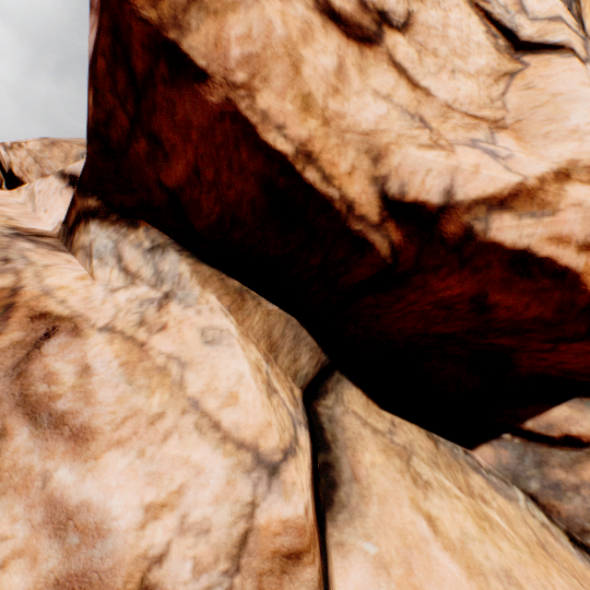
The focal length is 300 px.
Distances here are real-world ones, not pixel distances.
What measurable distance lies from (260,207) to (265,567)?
366 centimetres

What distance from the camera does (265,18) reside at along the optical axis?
3.22 meters

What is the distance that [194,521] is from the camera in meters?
2.52

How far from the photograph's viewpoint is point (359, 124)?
151 inches

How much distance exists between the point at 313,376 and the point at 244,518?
2294mm

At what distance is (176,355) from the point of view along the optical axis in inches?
128

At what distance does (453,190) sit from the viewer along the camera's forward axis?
3.56 meters

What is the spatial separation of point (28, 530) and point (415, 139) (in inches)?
225

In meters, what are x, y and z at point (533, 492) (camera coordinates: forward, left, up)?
(4.63, -3.74, -3.11)

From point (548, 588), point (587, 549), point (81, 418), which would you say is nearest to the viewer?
point (81, 418)

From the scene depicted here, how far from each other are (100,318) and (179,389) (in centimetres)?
143

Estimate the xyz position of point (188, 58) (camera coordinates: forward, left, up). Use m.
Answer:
(3.11, 1.12, 2.49)

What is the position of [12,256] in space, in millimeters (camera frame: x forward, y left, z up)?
(3805, 3644, 493)

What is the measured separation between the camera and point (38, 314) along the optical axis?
3.32 metres

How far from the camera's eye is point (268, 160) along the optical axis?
3.44m

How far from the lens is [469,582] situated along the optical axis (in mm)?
3094

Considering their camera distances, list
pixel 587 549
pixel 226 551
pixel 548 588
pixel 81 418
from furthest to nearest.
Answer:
pixel 587 549 → pixel 548 588 → pixel 81 418 → pixel 226 551

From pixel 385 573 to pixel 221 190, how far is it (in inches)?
187

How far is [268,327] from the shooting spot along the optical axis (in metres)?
4.26

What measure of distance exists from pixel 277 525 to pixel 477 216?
12.7ft

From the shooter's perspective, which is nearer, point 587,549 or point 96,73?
point 96,73

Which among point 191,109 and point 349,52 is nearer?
point 191,109

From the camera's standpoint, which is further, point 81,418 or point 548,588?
point 548,588
